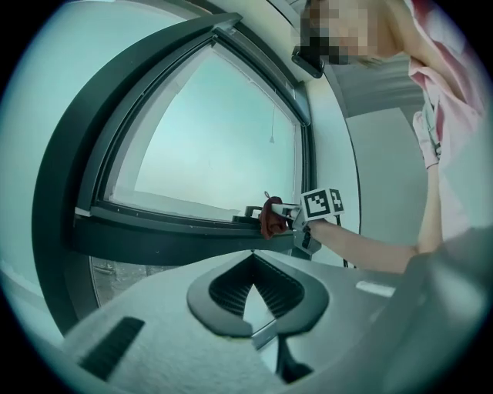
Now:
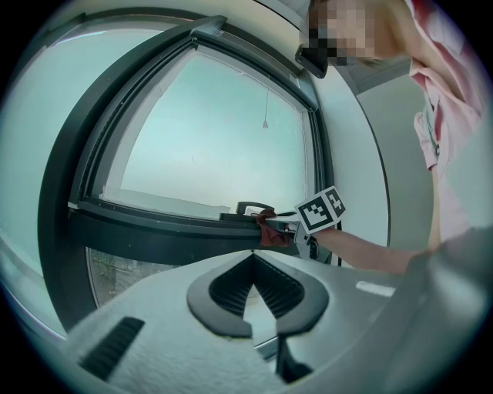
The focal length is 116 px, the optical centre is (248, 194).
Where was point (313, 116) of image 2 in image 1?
[305, 131]
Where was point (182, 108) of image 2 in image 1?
[198, 110]
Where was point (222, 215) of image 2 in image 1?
[234, 217]
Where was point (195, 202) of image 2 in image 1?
[209, 205]
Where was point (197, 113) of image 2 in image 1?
[212, 118]
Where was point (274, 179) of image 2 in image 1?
[271, 186]
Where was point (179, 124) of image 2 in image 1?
[196, 126]
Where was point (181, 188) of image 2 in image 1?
[197, 192]
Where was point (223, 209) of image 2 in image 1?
[234, 212]
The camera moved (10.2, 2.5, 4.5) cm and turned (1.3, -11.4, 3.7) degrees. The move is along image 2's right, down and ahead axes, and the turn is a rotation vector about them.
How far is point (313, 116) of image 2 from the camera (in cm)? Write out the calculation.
Match in image 1: (305, 131)
Lens distortion: too large to triangulate
Estimated depth ≈ 59.8 cm
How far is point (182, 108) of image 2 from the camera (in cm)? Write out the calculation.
Match in image 1: (198, 110)
Lens distortion: too large to triangulate
Estimated depth ≈ 29.9 cm
